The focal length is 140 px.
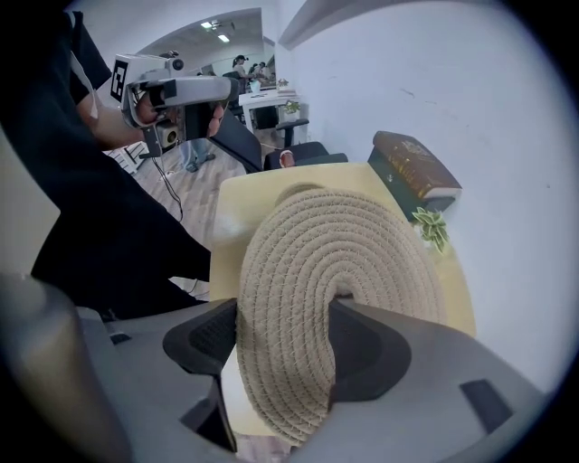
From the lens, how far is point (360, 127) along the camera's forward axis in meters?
0.534

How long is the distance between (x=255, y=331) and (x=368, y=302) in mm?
78

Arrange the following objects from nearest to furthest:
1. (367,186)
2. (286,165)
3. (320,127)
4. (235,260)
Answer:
(235,260) → (367,186) → (286,165) → (320,127)

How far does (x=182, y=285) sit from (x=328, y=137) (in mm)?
1613

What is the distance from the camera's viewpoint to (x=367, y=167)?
38.1cm

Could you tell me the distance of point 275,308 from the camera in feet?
0.264

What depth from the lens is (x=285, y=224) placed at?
95mm

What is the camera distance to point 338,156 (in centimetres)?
56.7

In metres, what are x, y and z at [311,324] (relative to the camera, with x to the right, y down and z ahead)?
(0.015, 0.060, 0.078)

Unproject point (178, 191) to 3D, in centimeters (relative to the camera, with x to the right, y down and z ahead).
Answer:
(-142.7, -52.8, 146.8)

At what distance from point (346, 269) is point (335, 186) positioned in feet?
0.992

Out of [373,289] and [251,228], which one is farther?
[251,228]

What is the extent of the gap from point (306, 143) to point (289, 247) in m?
1.133

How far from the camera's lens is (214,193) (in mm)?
1384

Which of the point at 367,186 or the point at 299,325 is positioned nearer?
the point at 299,325

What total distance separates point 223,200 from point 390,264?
0.365 meters

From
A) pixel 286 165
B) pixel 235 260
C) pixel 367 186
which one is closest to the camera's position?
pixel 235 260

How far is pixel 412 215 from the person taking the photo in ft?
0.848

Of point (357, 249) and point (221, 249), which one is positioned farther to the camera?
point (221, 249)

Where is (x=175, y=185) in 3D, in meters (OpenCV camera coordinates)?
(-1.551, -0.635, 1.529)

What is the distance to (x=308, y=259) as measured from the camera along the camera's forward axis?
0.090 meters

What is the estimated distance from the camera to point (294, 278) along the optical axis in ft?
0.285

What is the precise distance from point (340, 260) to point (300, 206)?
48 millimetres
